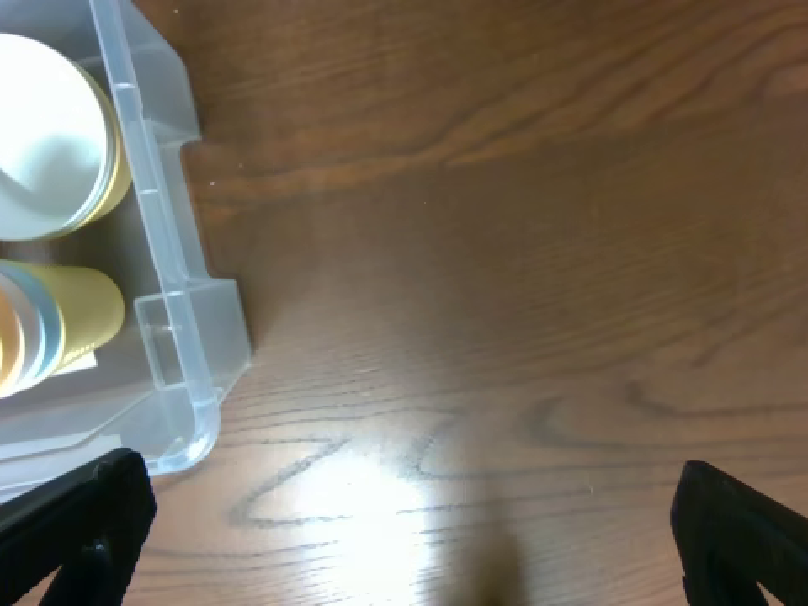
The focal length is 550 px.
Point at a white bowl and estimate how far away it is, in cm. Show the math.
Location: (7, 127)
Opposite edges: (10, 34), (10, 239)
Span in the image = 239 − 34 = 205 px
True span ≈ 11.6 cm
Distance = focal length × true span ÷ span in the image = 550 × 11.6 ÷ 205 = 31.1 cm
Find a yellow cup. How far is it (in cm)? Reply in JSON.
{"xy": [85, 293], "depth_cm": 34.5}
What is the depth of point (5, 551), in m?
0.068
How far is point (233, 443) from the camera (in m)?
0.415
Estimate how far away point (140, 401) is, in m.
0.410
